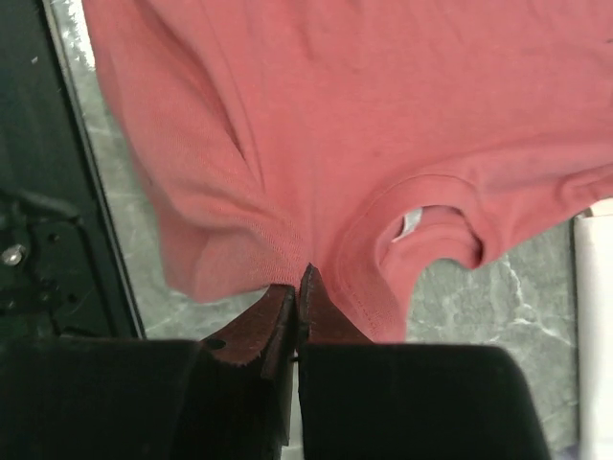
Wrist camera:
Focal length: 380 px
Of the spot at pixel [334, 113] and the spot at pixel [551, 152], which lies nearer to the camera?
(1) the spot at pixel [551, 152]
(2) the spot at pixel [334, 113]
(2)
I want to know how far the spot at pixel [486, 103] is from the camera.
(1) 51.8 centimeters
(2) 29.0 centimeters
(2)
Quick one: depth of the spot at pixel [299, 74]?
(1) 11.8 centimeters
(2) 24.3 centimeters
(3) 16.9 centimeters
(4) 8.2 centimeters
(2)
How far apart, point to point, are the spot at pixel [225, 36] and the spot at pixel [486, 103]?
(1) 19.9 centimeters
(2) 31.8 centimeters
(1)
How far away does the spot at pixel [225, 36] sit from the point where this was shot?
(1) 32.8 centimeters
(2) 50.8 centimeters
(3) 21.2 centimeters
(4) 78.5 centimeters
(3)
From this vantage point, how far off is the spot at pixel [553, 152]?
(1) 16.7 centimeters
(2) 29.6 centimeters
(2)
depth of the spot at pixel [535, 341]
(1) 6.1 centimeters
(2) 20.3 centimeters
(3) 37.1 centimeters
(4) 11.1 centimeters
(3)
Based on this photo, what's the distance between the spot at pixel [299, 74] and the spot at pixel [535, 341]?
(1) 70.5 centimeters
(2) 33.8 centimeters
(2)
